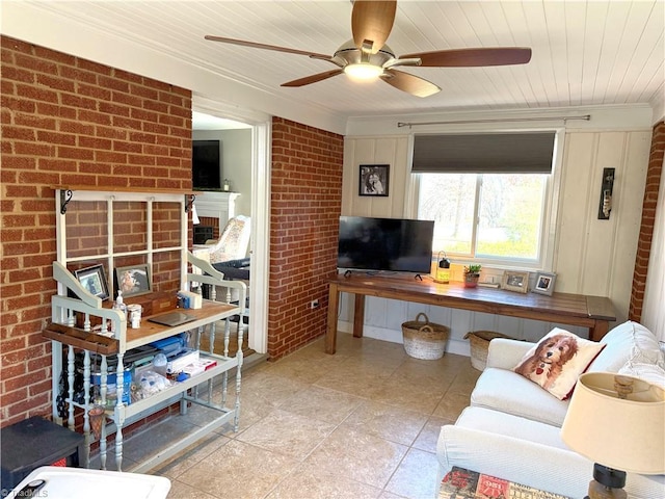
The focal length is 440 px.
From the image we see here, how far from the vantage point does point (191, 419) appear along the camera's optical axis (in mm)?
2996

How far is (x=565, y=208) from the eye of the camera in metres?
3.95

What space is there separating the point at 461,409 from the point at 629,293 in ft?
5.89

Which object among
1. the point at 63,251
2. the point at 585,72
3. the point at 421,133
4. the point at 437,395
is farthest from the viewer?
the point at 421,133

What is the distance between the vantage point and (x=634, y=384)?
54.3 inches

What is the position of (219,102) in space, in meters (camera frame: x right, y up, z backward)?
(-0.81, 1.05, -3.18)

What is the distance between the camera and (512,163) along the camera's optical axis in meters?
4.07

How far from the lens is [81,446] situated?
6.61ft

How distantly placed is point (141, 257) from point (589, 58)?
9.27 feet

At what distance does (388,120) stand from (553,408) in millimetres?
3149

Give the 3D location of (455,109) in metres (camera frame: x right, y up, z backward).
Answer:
(1.13, 1.28, -4.08)

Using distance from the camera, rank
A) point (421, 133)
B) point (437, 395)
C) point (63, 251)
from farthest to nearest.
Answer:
point (421, 133), point (437, 395), point (63, 251)

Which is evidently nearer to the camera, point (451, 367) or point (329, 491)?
point (329, 491)

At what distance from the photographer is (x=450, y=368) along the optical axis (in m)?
4.09

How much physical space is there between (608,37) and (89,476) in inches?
118

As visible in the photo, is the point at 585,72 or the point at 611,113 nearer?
the point at 585,72

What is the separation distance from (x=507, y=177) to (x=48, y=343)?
12.6ft

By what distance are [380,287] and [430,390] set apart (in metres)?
0.97

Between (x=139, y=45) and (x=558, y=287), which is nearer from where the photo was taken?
(x=139, y=45)

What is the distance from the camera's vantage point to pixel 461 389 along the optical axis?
12.0 feet

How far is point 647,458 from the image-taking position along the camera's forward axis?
3.95 ft

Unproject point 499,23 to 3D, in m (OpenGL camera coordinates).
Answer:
(0.77, 1.04, -2.04)

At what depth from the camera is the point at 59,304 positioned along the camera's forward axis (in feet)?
7.07
